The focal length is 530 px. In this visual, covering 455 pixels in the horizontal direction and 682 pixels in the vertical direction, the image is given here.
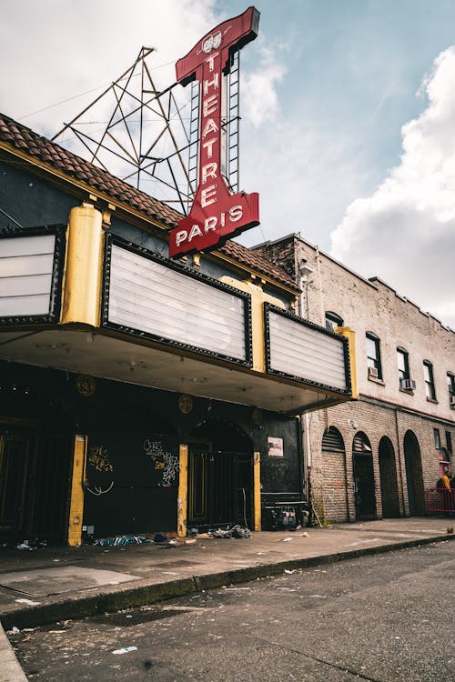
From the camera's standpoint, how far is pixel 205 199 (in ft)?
35.1

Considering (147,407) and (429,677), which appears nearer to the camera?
(429,677)

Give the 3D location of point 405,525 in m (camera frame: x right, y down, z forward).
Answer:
(5.51, 5.70, 16.39)

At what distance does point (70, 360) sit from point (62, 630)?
19.0 feet

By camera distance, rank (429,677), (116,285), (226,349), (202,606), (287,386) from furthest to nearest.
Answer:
(287,386) > (226,349) > (116,285) > (202,606) > (429,677)

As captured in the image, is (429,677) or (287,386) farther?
(287,386)

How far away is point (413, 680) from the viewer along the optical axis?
3.39 m

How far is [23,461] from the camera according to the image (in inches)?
412

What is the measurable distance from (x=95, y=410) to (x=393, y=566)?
6316mm

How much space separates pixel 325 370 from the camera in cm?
1328

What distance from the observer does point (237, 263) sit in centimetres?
1424

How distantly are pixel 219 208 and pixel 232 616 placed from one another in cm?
733

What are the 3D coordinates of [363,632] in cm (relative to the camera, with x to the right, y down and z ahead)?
(116, 248, 450)

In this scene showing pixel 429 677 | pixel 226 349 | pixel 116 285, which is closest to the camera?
pixel 429 677

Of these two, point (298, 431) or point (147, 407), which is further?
point (298, 431)

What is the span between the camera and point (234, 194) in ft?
34.2

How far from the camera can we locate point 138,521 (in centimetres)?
1143

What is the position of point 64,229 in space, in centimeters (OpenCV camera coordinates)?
(-248, -169, 804)

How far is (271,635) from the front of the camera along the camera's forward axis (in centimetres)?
448

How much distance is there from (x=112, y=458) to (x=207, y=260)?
5.48 metres

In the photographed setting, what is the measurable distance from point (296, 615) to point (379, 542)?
22.2 feet

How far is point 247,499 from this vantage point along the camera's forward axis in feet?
47.4

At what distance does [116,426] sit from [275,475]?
18.6ft
